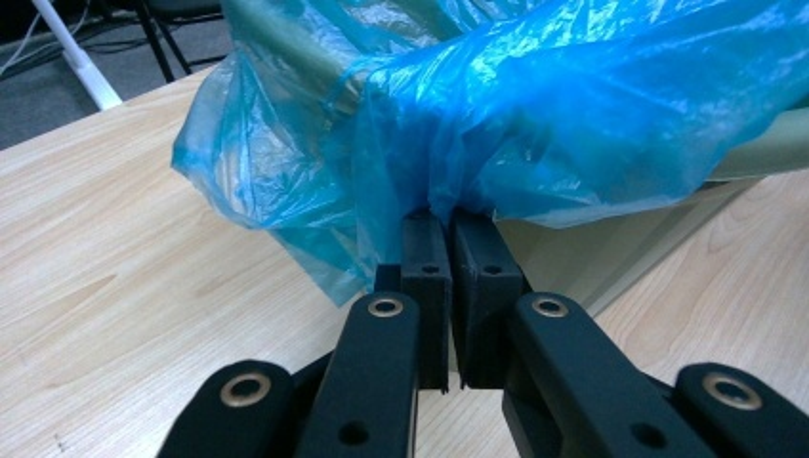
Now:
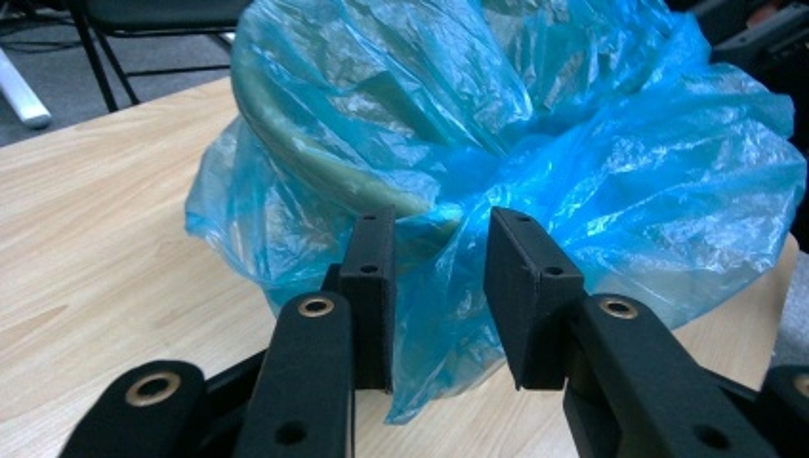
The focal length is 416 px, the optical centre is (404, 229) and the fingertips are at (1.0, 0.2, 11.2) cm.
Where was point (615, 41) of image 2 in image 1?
out of view
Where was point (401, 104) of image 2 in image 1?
[431, 13]
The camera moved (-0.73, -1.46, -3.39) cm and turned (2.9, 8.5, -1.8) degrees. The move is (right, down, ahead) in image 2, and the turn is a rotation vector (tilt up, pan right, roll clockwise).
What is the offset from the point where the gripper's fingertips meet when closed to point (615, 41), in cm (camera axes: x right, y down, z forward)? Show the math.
In image 1: out of view, so can't triangulate
Depth by eye ≈ 19.9 cm
Right of the camera ≈ 10.2 cm
Down from the camera ≈ -9.1 cm
From the fingertips = (right, down, depth) - fingertips = (10.2, -9.1, 19.9) - (1.0, 0.2, 11.2) = (9.2, -9.3, 8.7) cm
If I closed now, would that point be between the fingertips? no
